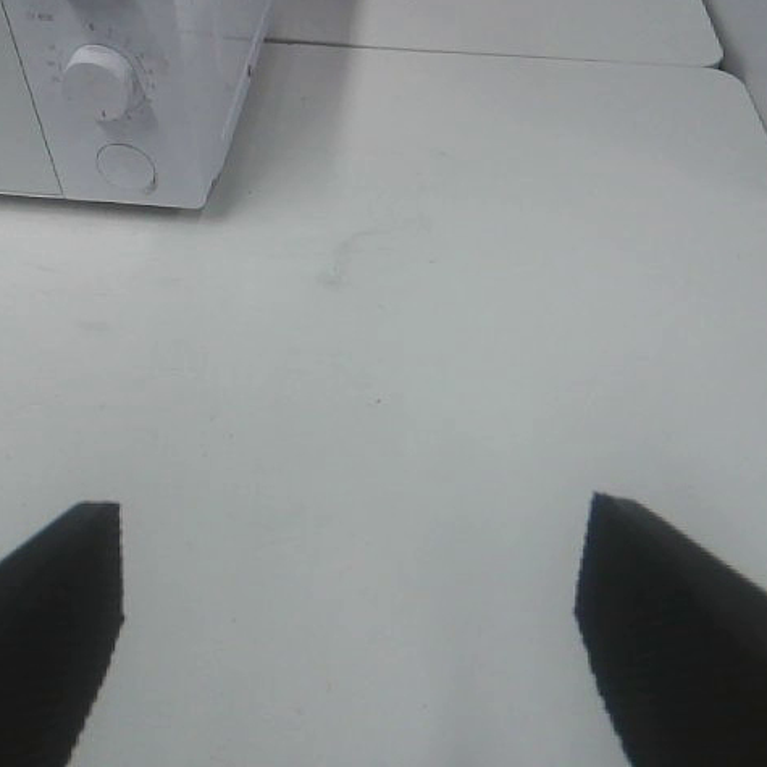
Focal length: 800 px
lateral gap from the fingertips to the round button = left by 131 millimetres
approach-axis distance from the gripper tips to the round button = 410 millimetres
